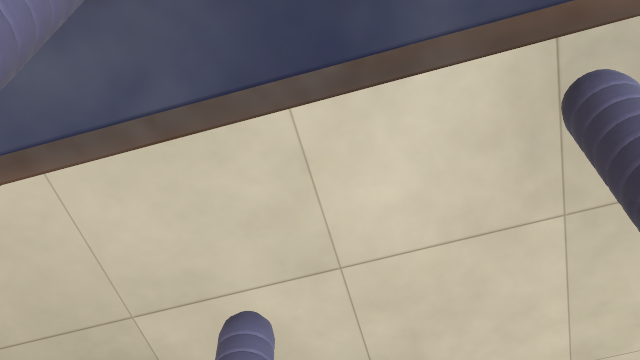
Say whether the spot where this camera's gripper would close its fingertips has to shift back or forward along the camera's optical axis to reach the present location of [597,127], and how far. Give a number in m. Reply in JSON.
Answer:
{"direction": "back", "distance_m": 0.028}

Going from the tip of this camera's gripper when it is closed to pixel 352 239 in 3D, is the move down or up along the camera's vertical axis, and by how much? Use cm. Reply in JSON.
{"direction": "down", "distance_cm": 12.5}

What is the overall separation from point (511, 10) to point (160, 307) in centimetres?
115.2

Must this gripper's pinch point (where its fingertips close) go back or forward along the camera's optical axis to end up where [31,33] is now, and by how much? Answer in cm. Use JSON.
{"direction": "back", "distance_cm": 6.5}

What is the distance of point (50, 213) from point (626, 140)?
109.5 centimetres

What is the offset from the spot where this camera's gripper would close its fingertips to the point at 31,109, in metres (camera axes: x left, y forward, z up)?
(0.070, 0.003, 0.009)

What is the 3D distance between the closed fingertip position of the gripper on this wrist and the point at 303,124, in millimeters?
844

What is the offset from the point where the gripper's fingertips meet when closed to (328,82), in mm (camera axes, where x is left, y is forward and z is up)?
(-5, 57, 25)

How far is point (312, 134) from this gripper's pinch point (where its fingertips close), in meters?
0.85

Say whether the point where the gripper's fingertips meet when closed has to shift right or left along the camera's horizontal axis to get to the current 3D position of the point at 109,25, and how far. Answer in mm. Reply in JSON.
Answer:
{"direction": "left", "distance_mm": 47}

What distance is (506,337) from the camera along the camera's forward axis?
1.28m

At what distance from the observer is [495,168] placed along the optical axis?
41.19 inches

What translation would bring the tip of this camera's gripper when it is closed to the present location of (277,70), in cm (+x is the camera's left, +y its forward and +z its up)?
(0.8, 0.1, 1.9)

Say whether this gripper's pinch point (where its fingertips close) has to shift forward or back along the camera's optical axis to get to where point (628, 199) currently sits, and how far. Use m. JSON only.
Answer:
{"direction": "back", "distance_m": 0.040}

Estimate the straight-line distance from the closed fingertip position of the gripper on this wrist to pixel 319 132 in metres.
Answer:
0.85

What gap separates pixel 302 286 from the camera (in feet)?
3.85

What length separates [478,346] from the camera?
1.29 m

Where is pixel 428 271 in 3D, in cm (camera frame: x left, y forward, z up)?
(-22.3, 116.8, -18.8)

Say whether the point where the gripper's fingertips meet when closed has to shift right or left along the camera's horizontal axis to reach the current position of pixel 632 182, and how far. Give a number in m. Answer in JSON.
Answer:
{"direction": "right", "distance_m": 0.057}

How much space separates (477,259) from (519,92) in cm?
36.4
